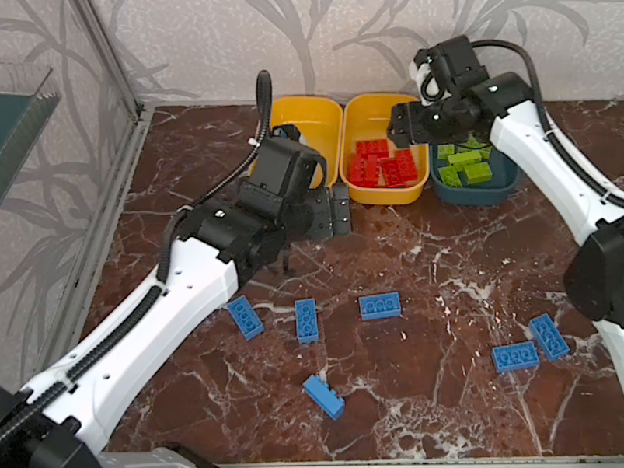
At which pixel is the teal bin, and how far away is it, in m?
(490, 193), 1.077 m
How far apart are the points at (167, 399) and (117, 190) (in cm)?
44.3
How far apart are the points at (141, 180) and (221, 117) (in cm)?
20.9
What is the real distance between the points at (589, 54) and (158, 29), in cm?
87.2
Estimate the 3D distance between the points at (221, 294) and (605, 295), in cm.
39.0
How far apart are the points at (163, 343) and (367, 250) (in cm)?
55.4
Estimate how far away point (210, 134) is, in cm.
118.9
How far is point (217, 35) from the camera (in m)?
1.139
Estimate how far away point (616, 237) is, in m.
0.581
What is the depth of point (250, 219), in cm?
56.1
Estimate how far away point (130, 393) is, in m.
0.457
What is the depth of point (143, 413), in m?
0.838
